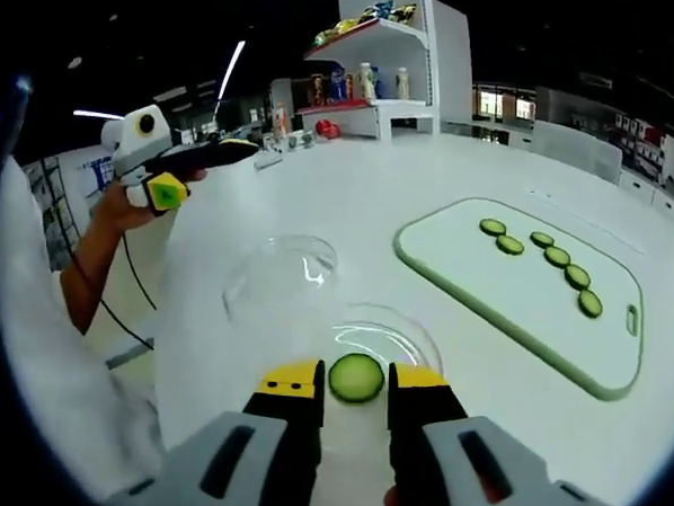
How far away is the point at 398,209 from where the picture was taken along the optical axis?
30.7cm

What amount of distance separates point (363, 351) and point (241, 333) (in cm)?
9.5

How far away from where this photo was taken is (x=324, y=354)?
0.15 meters

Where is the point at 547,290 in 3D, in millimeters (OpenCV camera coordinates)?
(178, 34, 142)

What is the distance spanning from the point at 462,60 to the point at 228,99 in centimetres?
568.2

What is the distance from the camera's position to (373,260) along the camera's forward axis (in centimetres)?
22.2

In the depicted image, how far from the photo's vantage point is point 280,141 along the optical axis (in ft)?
3.73

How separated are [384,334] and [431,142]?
81.3cm

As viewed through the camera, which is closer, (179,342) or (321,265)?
(179,342)

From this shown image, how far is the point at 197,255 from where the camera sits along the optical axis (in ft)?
0.92

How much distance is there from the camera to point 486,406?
94mm

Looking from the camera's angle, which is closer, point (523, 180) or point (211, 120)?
point (523, 180)

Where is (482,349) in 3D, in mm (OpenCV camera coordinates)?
(95, 65, 126)

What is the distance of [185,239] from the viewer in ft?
1.08

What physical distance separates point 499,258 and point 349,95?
1.17 meters

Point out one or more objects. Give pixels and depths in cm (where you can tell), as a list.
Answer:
- clear lid [282, 273]
- green cucumber slice [356, 376]: 12.5 cm
- white table [320, 191]: 40.4 cm
- pale green cutting board [513, 298]: 14.7 cm

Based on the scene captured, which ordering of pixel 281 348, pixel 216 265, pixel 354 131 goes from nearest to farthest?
pixel 281 348 < pixel 216 265 < pixel 354 131

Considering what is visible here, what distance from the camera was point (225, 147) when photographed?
22.0cm
